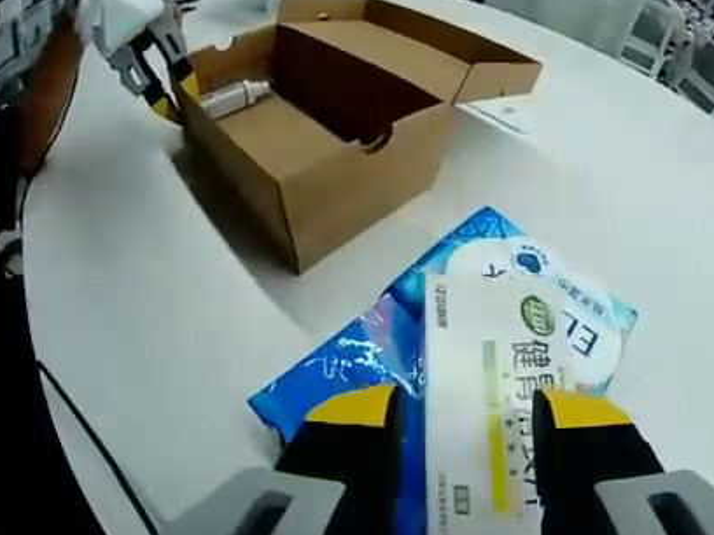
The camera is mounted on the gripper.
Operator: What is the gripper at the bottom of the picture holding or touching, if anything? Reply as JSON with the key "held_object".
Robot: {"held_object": "white box with green and yellow markings"}
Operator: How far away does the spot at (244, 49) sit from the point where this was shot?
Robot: 397 mm or so.
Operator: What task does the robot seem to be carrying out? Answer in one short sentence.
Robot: It seems to be packing items from the table into an open container.
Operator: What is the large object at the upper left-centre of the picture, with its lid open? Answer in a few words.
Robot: An open brown cardboard box
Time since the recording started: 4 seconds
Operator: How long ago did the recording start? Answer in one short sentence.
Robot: The recording started 4 seconds ago.
